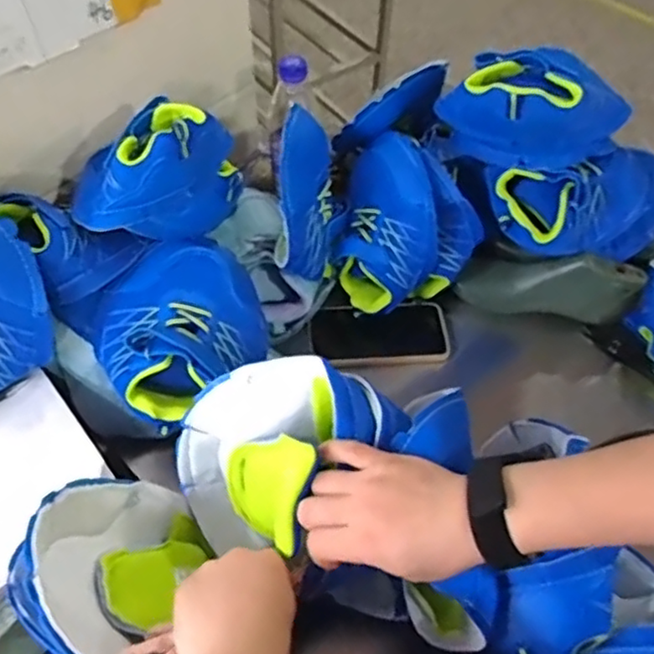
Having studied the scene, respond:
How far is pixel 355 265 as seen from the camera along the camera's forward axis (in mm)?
745

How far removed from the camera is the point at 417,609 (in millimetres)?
478

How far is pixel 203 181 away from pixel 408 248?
0.762 ft

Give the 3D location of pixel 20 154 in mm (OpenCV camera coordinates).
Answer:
(-296, -167, 621)

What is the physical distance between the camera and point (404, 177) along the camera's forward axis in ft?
2.262

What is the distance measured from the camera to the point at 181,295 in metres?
0.619

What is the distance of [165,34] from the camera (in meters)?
0.659

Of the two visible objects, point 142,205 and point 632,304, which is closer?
point 142,205

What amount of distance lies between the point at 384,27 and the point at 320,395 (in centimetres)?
125.6

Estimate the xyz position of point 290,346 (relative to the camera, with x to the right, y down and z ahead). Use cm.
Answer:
(-4.1, 2.2, 72.5)

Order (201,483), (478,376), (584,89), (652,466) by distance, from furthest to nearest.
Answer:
(478,376) > (584,89) > (201,483) > (652,466)

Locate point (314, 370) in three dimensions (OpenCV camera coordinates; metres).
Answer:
(-0.009, 0.031, 0.463)

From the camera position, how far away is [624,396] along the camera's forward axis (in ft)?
2.423

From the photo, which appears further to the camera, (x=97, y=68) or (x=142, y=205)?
(x=97, y=68)

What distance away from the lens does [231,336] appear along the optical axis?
62.2cm

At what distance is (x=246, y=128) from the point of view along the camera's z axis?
0.826 m

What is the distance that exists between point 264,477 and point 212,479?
0.090m

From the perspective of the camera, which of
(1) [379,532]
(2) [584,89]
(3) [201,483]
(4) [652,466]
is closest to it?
(4) [652,466]

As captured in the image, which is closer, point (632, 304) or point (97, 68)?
point (97, 68)

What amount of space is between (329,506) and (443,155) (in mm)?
528

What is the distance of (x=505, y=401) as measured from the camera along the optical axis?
776mm

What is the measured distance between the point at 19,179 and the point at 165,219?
0.533ft

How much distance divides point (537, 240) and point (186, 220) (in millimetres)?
371
